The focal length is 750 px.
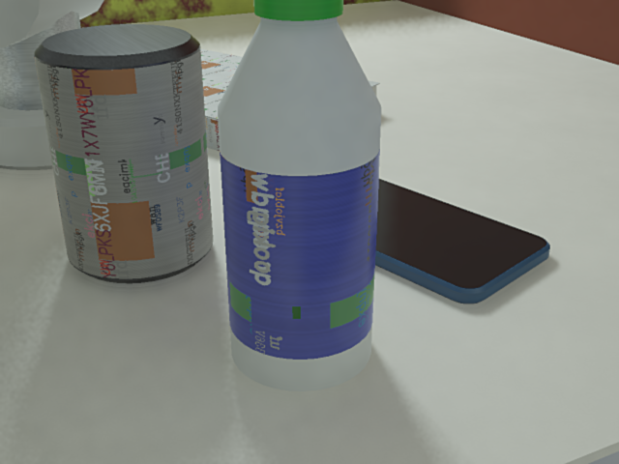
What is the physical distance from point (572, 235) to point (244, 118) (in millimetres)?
232

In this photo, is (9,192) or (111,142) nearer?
(111,142)

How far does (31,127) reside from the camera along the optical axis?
47.7 cm

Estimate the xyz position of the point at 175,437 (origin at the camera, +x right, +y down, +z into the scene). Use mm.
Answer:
(-48, 73, 267)

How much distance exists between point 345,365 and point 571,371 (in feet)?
0.298

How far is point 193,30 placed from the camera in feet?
2.917

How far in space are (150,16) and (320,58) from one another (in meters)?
0.762

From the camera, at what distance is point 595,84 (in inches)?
26.62

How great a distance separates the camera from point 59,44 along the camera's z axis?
331mm

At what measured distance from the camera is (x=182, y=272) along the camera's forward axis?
371 millimetres

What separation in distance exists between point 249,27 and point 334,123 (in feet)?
2.284

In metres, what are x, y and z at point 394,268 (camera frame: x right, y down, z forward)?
(0.041, 0.018, 0.367)

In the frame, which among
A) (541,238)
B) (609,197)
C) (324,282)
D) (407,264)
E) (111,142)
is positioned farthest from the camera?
(609,197)

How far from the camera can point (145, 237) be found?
34.9 cm

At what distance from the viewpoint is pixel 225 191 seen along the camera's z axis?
10.64 inches

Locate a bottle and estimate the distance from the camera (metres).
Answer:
(300, 199), 0.253 metres

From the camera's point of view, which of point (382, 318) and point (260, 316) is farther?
point (382, 318)

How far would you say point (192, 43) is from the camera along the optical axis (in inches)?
13.41
